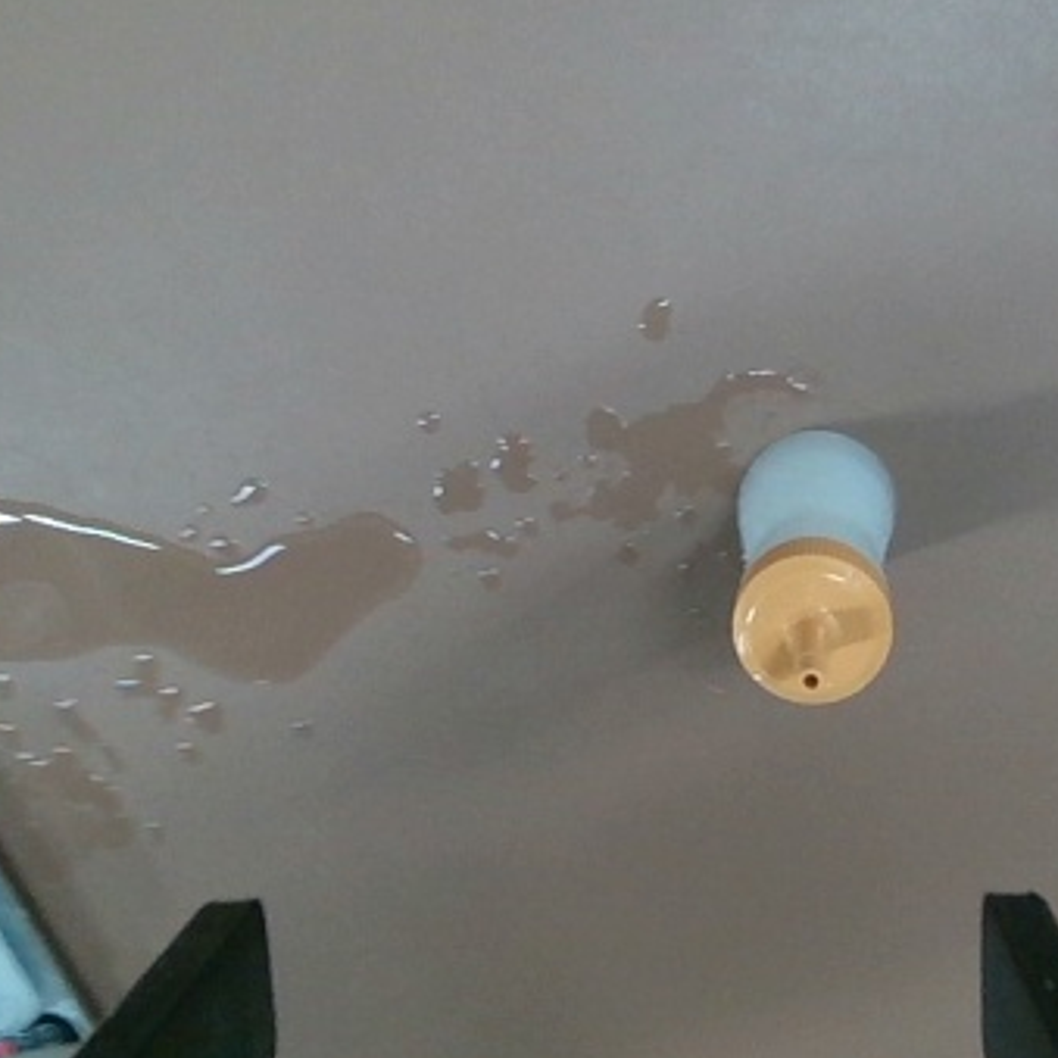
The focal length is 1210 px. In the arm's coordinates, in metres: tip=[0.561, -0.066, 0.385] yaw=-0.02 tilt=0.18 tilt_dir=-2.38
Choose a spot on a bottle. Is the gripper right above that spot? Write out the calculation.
Bottle: pixel (813, 560)
Going straight down, the gripper lands at: (786, 398)
Offset right in the picture ≈ 0.017 m
Offset up in the picture ≈ -0.026 m
Picture right, in the arm's axes = (cos(yaw), sin(yaw)) = (cos(-0.02), sin(-0.02)) = (1.000, -0.020)
Picture up, in the arm's axes = (-sin(yaw), cos(yaw)) = (0.020, 1.000)
Move = offset right * picture right + offset up * picture up = 0.017 * (1.000, -0.020) + (-0.026) * (0.020, 1.000) = (0.016, -0.026) m
Target = tip + move = (0.561, -0.066) + (0.016, -0.026) = (0.577, -0.092) m
Length of the move = sqrt(0.016^2 + (-0.026)^2) = 0.031 m
Lined up (within 0.02 m)? 0.031 >= 0.02, so no
